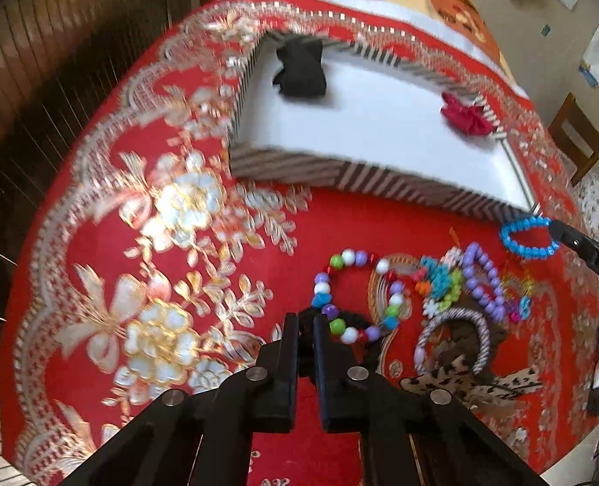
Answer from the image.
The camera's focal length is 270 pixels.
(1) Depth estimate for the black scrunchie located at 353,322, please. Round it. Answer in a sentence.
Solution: From where the picture was taken, the black scrunchie located at 353,322 is about 16 cm away.
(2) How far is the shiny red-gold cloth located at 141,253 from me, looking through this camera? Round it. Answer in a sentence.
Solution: Seen from the camera, the shiny red-gold cloth located at 141,253 lies at a depth of 16 cm.
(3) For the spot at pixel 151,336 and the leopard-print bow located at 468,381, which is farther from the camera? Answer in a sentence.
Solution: Out of the spot at pixel 151,336 and the leopard-print bow located at 468,381, the one further from the camera is the spot at pixel 151,336.
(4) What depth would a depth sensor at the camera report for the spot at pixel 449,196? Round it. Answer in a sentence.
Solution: The camera sees the spot at pixel 449,196 at a depth of 20 cm.
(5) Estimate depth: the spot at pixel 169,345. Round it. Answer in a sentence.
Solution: The distance from the camera to the spot at pixel 169,345 is 14 cm.
